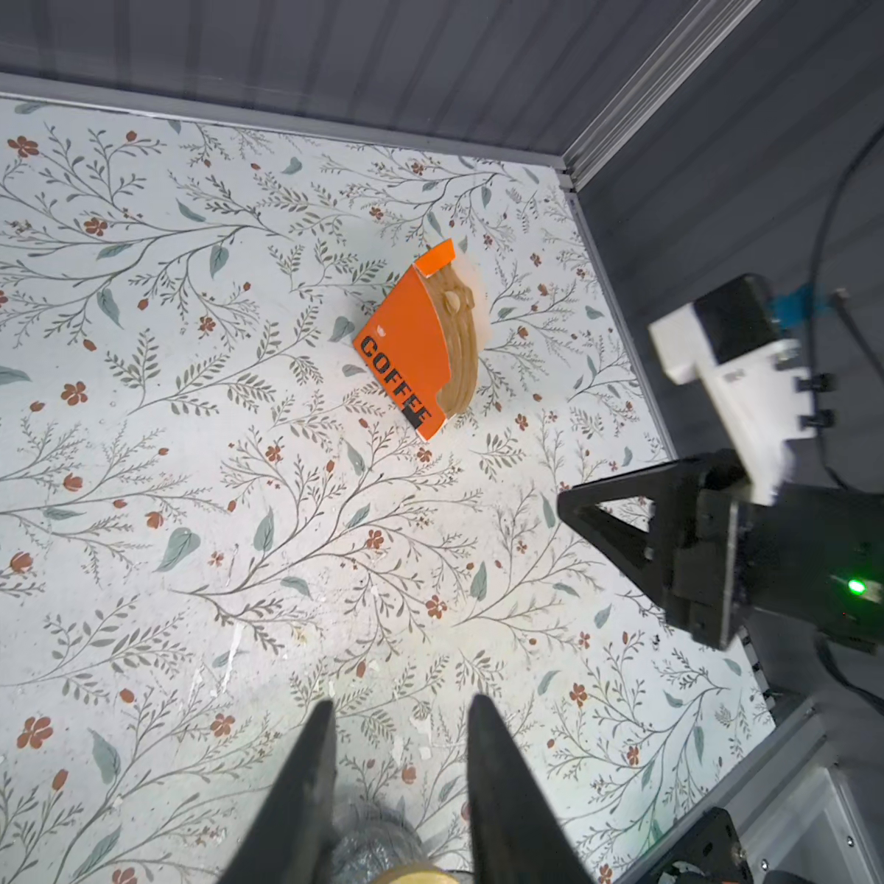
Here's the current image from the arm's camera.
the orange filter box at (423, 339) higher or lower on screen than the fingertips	higher
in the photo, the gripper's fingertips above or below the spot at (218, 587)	below
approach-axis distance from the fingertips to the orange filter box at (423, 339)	328 mm
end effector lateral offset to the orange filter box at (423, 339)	22 mm to the right
